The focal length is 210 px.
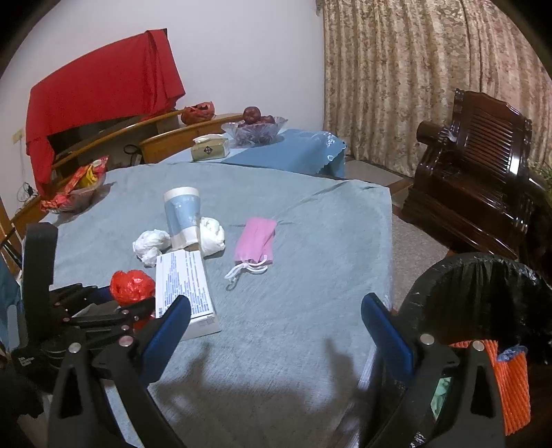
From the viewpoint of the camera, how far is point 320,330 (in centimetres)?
17.1

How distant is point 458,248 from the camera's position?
888 mm

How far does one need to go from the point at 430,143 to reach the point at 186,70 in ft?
5.945

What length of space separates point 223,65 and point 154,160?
41.77 inches

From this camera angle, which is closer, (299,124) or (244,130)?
(244,130)

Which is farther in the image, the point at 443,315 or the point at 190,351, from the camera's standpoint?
the point at 443,315

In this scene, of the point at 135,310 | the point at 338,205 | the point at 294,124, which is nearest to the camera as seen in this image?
the point at 135,310

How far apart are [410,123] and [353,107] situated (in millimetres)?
674

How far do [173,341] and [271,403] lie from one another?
97mm

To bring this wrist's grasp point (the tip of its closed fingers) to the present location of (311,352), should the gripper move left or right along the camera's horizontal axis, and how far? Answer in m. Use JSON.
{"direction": "right", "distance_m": 0.028}

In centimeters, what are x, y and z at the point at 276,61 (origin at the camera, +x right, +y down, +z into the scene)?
(0.7, -174.3, 158.8)

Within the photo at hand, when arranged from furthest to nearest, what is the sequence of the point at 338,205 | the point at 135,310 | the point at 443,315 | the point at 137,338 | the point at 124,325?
the point at 338,205, the point at 443,315, the point at 135,310, the point at 124,325, the point at 137,338

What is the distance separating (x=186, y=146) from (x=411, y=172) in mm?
1980

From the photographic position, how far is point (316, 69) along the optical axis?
186.3cm

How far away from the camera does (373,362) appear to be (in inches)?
5.39

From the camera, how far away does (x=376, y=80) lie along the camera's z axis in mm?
1506

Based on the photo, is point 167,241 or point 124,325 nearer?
point 124,325

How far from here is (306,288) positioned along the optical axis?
21.5 centimetres

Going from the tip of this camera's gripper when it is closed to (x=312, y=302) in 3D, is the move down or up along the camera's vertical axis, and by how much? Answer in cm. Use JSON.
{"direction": "down", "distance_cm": 2.9}

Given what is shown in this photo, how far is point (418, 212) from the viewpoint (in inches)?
41.15

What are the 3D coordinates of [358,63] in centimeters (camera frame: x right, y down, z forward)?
(85.3, -178.3, 152.3)

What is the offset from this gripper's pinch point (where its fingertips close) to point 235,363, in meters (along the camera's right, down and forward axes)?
(-0.036, 0.071, 0.024)

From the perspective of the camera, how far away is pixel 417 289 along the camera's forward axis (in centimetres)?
16.8

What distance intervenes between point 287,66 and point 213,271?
2.302 meters

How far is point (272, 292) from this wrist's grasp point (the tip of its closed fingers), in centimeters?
8.8

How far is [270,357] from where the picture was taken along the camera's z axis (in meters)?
0.156

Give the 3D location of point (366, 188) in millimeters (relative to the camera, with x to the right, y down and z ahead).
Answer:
(169, -88, 366)
